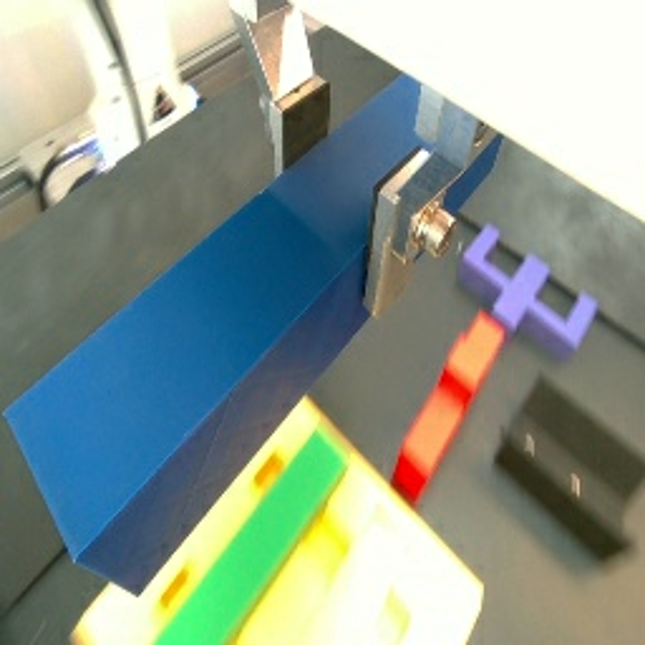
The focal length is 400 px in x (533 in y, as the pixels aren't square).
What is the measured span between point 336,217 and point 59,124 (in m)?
0.864

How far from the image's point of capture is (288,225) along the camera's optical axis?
14.2 centimetres

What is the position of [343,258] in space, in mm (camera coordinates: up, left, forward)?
(17, -10, 136)

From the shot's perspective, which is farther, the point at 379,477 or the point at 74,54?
the point at 74,54

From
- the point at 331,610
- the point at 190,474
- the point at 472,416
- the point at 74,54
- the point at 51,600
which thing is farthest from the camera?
the point at 74,54

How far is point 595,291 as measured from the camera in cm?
51.2

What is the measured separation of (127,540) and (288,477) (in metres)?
0.237

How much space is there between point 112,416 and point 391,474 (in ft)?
1.162

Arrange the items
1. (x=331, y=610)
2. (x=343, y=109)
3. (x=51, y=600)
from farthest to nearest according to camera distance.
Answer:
(x=343, y=109) → (x=51, y=600) → (x=331, y=610)

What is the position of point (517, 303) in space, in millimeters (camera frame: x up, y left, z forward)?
(20, -251, 486)

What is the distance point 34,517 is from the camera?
361mm

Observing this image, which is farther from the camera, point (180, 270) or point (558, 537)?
point (558, 537)

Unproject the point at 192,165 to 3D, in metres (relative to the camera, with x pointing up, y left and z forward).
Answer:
(0.134, 0.136, 0.438)

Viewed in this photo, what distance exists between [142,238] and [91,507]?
355 millimetres

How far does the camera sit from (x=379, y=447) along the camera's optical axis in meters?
0.431

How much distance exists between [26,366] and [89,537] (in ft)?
1.116

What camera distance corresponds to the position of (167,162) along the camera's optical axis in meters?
0.424

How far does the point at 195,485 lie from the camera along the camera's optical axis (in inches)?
4.68

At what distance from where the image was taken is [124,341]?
116 millimetres

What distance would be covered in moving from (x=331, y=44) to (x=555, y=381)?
506 mm

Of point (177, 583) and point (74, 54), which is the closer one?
point (177, 583)

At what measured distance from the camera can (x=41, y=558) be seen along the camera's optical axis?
0.365 meters

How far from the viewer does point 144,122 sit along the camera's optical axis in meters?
0.520
